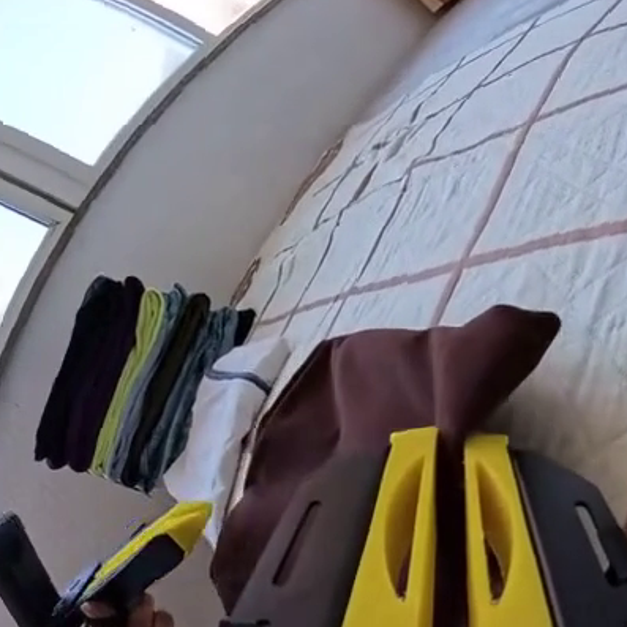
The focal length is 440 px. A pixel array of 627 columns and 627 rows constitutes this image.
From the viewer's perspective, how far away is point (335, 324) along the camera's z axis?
491 millimetres

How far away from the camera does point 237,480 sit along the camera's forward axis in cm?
50.6

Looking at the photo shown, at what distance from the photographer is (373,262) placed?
507 mm

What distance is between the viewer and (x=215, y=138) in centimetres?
138.3

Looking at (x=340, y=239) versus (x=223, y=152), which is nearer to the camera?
(x=340, y=239)

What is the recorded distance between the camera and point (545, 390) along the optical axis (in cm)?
18.8

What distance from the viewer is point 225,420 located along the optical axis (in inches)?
22.30

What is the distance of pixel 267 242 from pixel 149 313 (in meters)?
0.500

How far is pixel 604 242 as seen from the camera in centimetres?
22.2

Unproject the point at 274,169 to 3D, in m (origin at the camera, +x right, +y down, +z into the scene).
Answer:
(-0.134, -0.439, 1.406)

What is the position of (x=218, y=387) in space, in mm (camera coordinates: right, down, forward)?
(-135, 97, 639)

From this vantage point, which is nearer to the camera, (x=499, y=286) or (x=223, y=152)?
(x=499, y=286)

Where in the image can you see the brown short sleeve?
[378,394]

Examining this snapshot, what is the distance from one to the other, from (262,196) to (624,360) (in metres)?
1.302

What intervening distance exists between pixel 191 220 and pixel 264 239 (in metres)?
0.214

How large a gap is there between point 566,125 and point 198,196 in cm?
113.3

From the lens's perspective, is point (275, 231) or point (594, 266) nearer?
point (594, 266)

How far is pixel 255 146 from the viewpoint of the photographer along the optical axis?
140.9 cm
